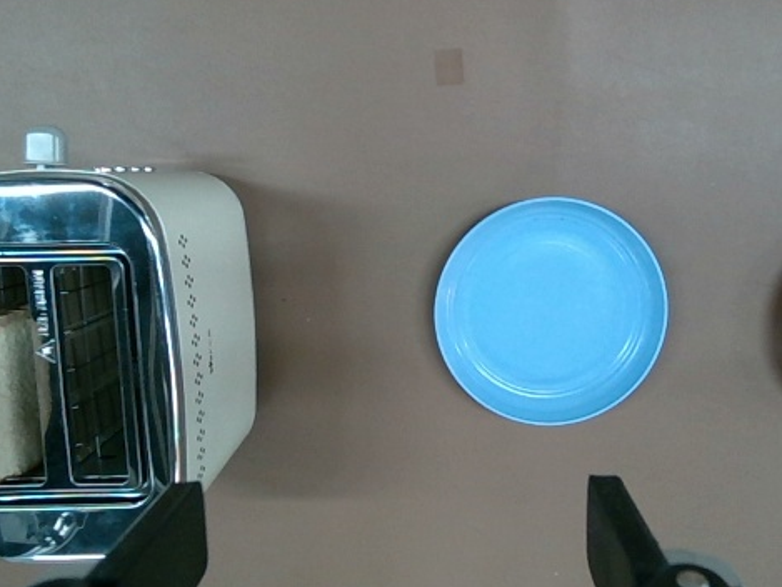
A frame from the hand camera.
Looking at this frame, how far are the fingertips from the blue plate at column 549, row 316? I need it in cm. Roughly 41.3 cm.
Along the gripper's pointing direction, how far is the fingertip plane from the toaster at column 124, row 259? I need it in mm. Around 223 mm to go.
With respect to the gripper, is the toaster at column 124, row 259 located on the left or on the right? Looks like left.
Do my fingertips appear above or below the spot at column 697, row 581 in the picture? The fingertips appear above the spot at column 697, row 581 in the picture.
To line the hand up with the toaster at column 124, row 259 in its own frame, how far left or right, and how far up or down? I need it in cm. Move 18.0 cm to the left and 3.7 cm up.
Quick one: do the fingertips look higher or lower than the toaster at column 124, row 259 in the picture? In the picture, the fingertips appear lower than the toaster at column 124, row 259.
